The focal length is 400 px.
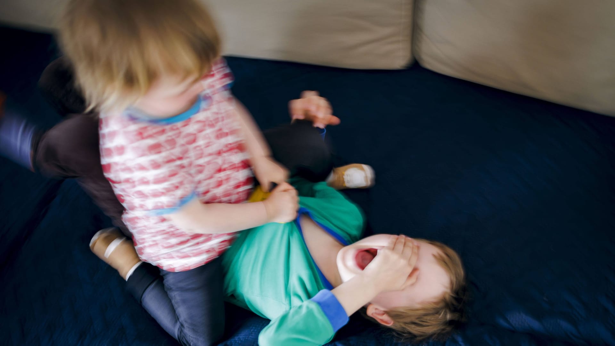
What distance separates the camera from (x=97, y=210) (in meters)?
1.09

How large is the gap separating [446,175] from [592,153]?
405mm

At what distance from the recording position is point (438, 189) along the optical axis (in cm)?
109

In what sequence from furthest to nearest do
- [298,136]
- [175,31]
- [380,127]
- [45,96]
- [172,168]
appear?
1. [380,127]
2. [298,136]
3. [45,96]
4. [172,168]
5. [175,31]

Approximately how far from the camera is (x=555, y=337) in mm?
849

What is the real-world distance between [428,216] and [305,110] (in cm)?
42

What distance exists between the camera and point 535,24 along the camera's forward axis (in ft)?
3.61

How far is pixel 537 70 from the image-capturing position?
117 centimetres

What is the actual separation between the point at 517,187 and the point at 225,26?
1070 mm

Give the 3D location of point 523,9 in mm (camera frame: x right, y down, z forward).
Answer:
(591, -448, 1097)

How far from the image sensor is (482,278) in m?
0.92

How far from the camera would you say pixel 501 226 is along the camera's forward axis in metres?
1.00

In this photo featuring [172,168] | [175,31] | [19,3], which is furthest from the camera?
[19,3]

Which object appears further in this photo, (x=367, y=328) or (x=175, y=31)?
(x=367, y=328)

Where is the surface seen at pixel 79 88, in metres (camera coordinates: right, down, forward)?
(-0.45, -0.17, 0.80)

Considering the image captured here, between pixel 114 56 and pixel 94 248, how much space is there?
617 millimetres

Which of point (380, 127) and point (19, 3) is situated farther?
point (19, 3)

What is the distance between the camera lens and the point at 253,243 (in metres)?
0.91

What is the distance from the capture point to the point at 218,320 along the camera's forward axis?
0.87 meters

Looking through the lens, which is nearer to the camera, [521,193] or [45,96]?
[45,96]

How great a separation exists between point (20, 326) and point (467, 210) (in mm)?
1087

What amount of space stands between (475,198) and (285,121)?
60 cm

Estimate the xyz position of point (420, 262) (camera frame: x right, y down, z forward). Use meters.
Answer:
(0.24, 0.19, 0.85)
